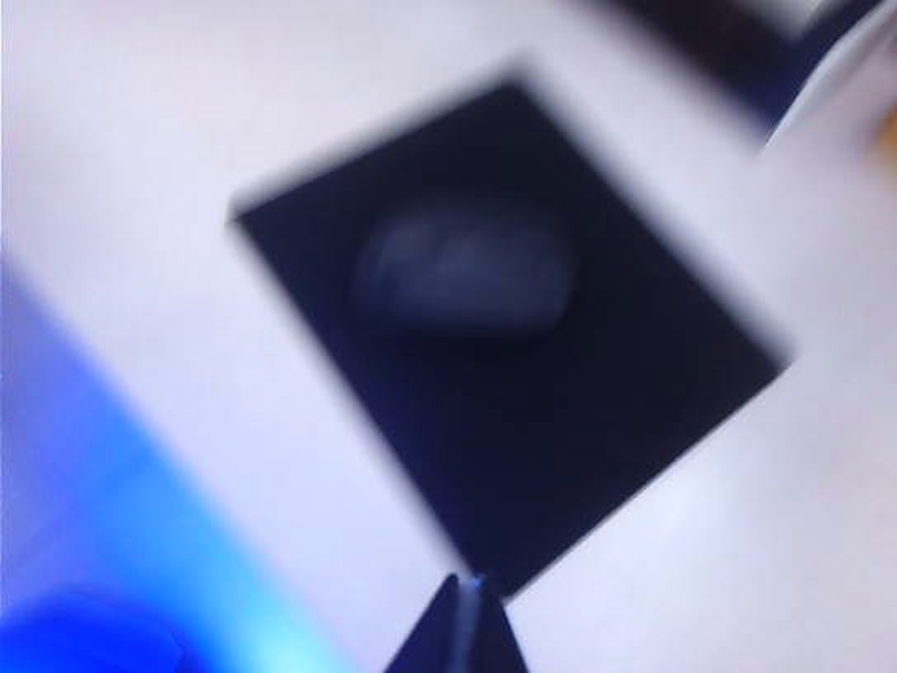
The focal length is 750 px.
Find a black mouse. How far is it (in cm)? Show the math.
Pixel: (479, 264)
Opposite edges: (357, 262), (574, 268)
Size in the image = √((574 − 357)² + (268 − 262)²) = 217 px
Real size ≈ 10.0 cm
Distance = focal length × real size / size in the image = 750 × 10.0 / 217 = 34.6 cm
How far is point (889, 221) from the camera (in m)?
0.410
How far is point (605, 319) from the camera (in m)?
0.362
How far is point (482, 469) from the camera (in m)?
0.322
